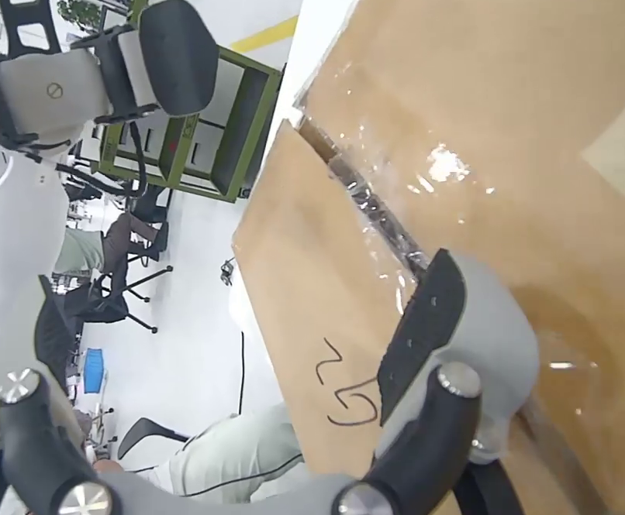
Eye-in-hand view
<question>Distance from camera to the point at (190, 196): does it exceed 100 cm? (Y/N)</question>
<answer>Y</answer>
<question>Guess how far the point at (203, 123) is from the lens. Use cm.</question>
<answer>174.7 cm</answer>
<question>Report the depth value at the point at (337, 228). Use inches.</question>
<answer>8.0 in</answer>
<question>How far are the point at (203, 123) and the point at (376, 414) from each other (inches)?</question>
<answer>72.4 in</answer>
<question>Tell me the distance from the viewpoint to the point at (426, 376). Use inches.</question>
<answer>3.2 in</answer>
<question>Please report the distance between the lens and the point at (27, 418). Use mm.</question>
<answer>60 mm</answer>
